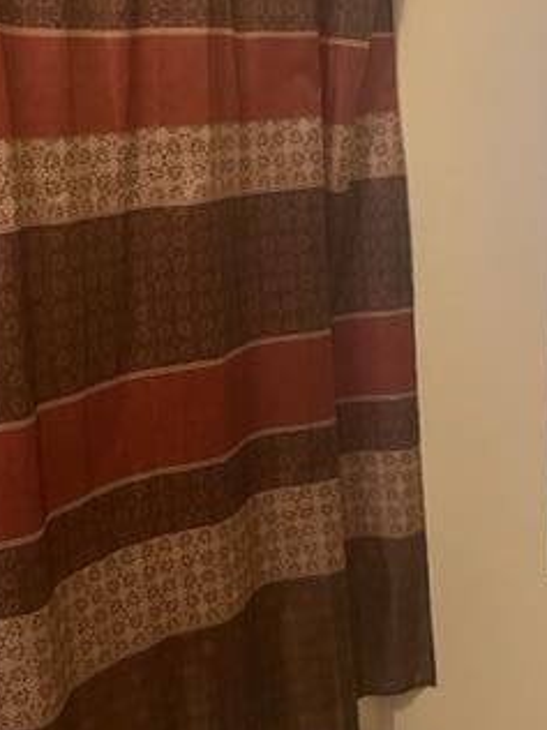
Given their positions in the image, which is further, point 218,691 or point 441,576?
point 441,576

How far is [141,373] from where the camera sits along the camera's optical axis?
65.9 inches

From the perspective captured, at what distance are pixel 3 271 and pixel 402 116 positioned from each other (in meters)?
1.00

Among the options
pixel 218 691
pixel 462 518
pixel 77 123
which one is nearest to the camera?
pixel 77 123

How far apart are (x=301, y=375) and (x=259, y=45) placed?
562 mm

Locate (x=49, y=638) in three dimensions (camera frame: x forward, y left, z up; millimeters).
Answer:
(1498, 307, -375)

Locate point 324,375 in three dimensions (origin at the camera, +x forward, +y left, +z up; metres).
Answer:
(1.97, -0.09, -0.02)

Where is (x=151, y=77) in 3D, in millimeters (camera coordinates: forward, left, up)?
(1620, 182, 427)

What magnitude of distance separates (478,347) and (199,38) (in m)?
0.81

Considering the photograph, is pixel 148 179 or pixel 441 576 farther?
pixel 441 576

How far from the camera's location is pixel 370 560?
7.15ft

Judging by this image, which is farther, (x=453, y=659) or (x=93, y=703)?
(x=453, y=659)

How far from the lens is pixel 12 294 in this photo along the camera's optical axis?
1396 mm

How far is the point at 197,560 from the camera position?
1786 millimetres

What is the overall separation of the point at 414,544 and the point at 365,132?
2.61 feet

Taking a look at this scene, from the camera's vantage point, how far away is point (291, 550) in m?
1.96

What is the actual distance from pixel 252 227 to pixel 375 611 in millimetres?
841

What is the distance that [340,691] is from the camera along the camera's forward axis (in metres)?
2.06

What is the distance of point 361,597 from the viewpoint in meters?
2.20

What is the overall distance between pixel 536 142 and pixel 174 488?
882 mm

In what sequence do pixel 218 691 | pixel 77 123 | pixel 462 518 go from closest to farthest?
pixel 77 123, pixel 218 691, pixel 462 518

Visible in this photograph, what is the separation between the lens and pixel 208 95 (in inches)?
66.6

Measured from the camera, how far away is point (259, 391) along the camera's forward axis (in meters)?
1.89
